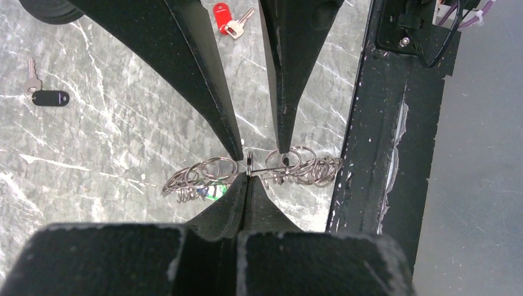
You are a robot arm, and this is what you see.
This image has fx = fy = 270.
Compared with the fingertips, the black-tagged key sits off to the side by 30 cm left.
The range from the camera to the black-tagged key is 37 cm.
